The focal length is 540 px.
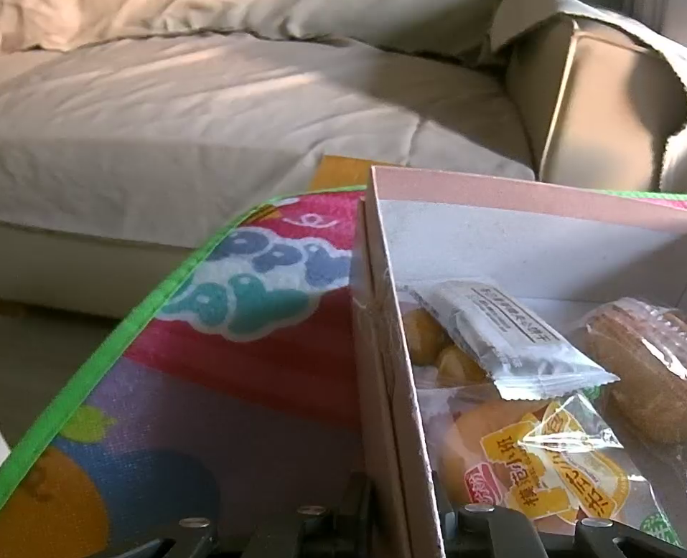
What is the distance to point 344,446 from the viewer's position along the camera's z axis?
0.182 m

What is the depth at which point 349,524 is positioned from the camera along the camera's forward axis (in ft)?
0.317

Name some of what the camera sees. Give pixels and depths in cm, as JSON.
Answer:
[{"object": "cardboard box", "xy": [533, 227], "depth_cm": 24.3}]

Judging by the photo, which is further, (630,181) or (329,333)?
(630,181)

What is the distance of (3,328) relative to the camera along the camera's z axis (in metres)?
0.892

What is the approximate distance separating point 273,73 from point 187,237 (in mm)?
313

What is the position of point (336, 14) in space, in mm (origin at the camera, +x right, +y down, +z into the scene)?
(-26, -593, 1102)

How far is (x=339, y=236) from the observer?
292 millimetres

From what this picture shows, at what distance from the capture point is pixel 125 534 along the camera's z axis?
141 millimetres

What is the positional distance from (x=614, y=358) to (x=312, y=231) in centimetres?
16.9

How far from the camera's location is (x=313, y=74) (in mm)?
843

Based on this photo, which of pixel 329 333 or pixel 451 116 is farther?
pixel 451 116

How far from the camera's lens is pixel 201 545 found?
0.260ft

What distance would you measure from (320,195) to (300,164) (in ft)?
1.127

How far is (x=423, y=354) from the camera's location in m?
0.197

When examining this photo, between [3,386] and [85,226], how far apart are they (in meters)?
0.321

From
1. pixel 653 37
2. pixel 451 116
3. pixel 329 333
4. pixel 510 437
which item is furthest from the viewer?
pixel 451 116

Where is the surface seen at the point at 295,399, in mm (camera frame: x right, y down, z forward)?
(-18, 45, 199)
